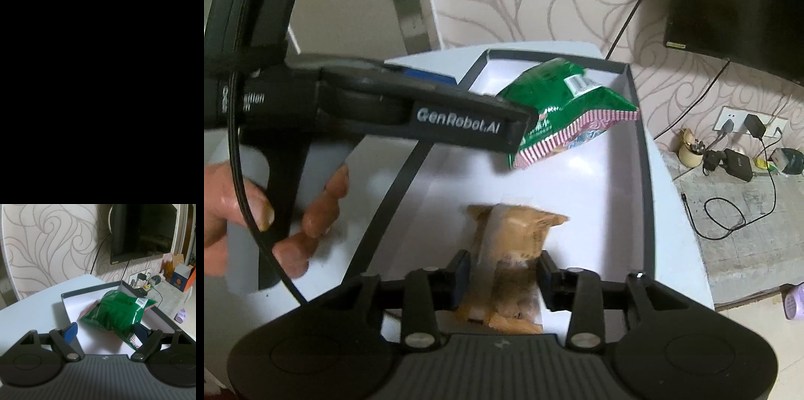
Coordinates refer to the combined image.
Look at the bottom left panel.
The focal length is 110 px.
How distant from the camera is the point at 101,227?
0.452 metres

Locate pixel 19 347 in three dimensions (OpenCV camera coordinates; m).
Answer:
(-0.056, 0.033, 0.061)

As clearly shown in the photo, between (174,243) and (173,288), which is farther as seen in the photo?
(174,243)

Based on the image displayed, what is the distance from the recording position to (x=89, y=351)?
17.7 centimetres

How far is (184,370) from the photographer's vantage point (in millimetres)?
37

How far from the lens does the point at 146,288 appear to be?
0.988 metres

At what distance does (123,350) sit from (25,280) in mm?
425

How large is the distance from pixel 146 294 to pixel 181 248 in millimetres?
1228

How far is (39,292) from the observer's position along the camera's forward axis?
0.321 metres

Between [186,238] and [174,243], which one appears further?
[186,238]

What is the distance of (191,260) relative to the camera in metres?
3.024

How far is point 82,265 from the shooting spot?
518mm

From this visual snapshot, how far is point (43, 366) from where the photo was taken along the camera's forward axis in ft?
0.167

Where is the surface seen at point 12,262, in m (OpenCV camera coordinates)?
(-0.320, -0.141, 0.304)

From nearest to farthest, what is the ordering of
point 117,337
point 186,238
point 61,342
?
1. point 61,342
2. point 117,337
3. point 186,238

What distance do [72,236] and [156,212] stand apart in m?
0.594

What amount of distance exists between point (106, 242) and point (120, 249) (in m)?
0.088
